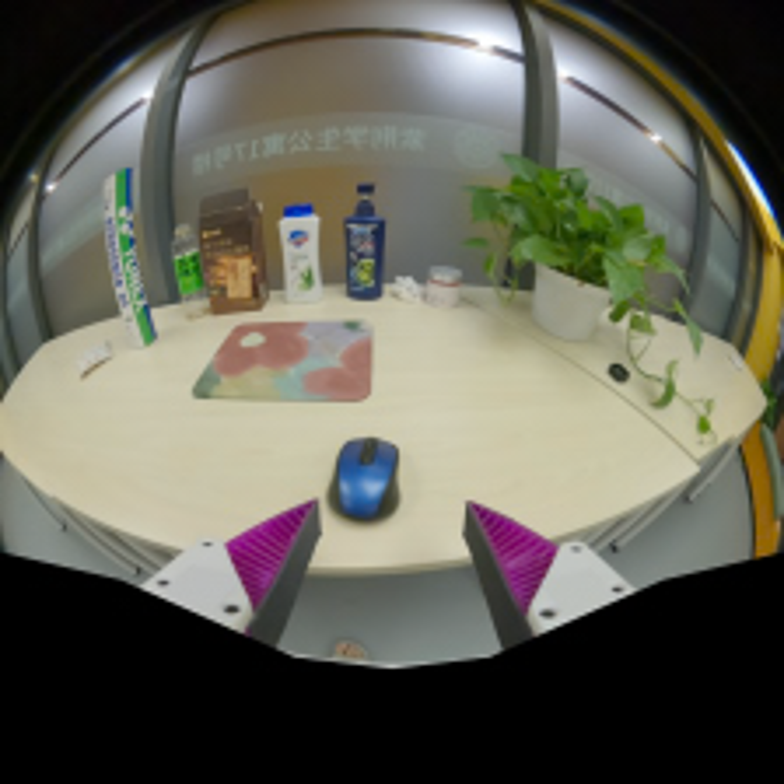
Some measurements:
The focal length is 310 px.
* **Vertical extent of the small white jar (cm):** 7
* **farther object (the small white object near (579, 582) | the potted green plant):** potted green plant
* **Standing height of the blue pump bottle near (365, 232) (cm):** 17
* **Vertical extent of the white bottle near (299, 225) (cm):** 19
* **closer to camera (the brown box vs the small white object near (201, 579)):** small white object
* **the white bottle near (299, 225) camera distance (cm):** 48
